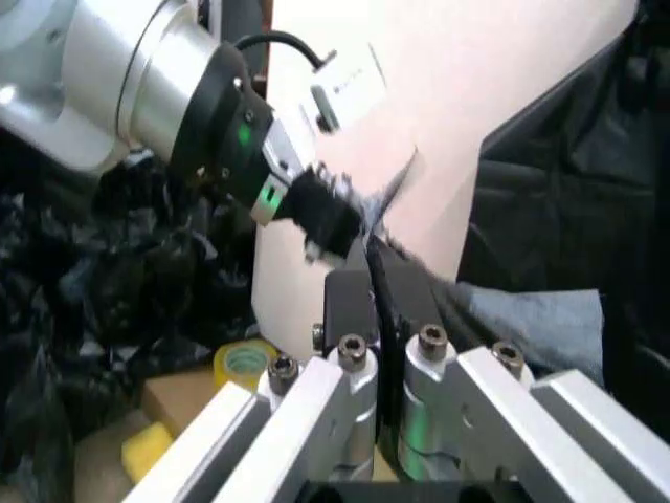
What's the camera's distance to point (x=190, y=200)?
66.2 centimeters
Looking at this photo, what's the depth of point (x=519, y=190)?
39.5 centimeters
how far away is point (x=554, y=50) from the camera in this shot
40.5 centimeters
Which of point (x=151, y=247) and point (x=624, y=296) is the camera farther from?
point (x=151, y=247)
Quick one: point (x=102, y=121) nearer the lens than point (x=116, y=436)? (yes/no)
yes
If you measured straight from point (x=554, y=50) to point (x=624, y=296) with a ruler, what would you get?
22.7 centimeters
